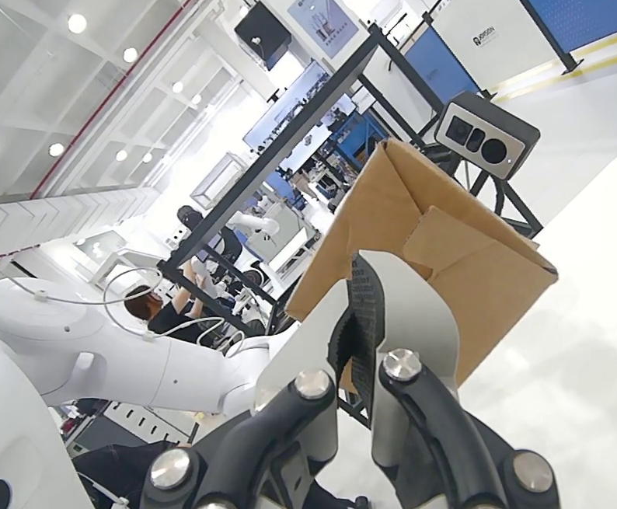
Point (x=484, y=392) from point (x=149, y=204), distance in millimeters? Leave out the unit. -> 6126
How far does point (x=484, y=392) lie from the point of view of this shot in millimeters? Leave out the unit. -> 493
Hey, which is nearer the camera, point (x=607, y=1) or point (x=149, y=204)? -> point (x=607, y=1)
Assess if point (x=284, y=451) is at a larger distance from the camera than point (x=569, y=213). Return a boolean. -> False
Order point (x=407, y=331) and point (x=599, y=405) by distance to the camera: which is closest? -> point (x=407, y=331)
